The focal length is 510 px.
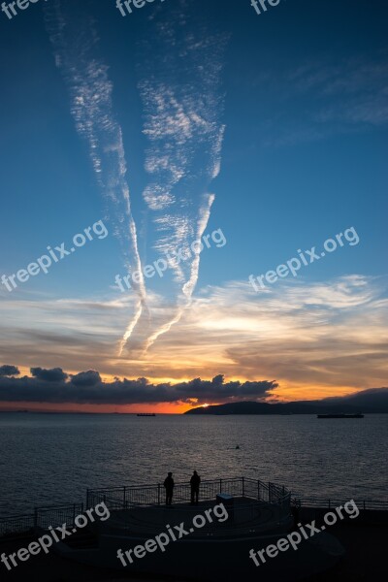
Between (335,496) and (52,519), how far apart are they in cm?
3856

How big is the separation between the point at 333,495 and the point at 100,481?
34.7 metres

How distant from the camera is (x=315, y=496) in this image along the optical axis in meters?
65.8

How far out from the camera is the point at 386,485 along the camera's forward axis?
75.0 m

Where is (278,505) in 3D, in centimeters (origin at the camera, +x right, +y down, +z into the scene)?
(364, 921, 2177)

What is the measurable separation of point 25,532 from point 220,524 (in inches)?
368

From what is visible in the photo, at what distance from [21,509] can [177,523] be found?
42.8 metres

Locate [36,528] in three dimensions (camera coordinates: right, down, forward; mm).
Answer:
(-7102, 10686, 22875)

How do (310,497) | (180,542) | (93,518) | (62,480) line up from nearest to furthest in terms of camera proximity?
(180,542), (93,518), (310,497), (62,480)

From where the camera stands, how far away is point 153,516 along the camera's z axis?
71.8 ft

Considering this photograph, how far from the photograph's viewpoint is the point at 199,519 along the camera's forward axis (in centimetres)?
2114

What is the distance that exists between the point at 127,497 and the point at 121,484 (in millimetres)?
27131

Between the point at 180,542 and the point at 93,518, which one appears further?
the point at 93,518

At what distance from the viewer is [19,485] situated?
242ft

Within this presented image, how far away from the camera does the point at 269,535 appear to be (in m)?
19.3

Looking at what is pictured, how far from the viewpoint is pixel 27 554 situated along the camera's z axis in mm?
20141

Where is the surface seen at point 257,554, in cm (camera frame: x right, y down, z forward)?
(236, 979, 1888)

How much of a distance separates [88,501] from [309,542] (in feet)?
34.4

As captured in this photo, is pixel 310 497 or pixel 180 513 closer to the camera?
pixel 180 513

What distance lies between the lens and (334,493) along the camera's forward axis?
6738cm

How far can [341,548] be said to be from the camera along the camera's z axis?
66.9 ft

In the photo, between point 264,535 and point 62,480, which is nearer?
point 264,535

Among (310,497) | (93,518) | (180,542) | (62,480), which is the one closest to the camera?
(180,542)
